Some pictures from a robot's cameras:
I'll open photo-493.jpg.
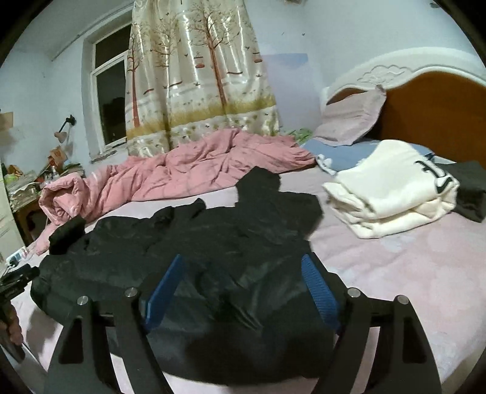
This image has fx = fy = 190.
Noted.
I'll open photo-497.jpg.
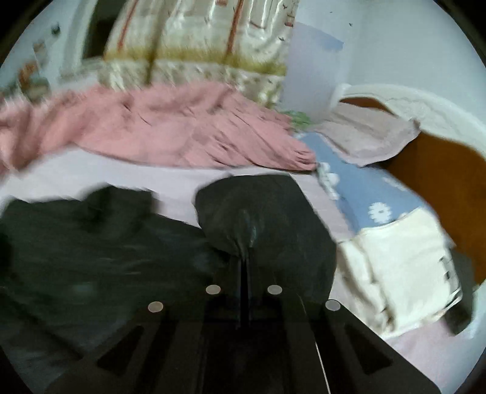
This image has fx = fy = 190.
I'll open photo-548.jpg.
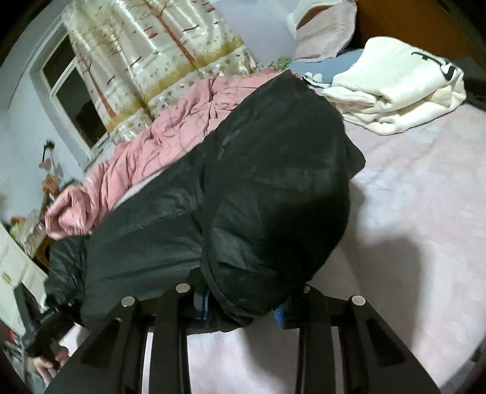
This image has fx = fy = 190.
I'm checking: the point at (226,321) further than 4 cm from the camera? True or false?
true

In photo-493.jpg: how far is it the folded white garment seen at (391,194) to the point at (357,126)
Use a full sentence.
As the crow flies, the folded white garment seen at (391,194) to the point at (357,126) is 59.2 cm.

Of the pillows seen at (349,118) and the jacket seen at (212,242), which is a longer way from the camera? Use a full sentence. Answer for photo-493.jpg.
Of the two, the pillows seen at (349,118) and the jacket seen at (212,242), the farther is the pillows.

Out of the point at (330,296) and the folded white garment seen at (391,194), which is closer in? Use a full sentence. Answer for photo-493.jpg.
Of the point at (330,296) and the folded white garment seen at (391,194), the lower depth value goes to the point at (330,296).

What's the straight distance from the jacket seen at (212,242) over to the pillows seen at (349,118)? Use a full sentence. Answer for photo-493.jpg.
As the crow flies, the jacket seen at (212,242) to the pillows seen at (349,118) is 85.8 cm.

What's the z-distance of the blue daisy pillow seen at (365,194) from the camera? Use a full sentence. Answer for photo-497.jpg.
Relative to the camera, the blue daisy pillow seen at (365,194) sits at a depth of 42.6 cm.

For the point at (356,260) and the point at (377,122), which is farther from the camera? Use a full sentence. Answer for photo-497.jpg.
For the point at (356,260) versus the point at (377,122), the deeper object is the point at (377,122).

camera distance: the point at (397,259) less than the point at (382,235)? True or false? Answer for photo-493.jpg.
true

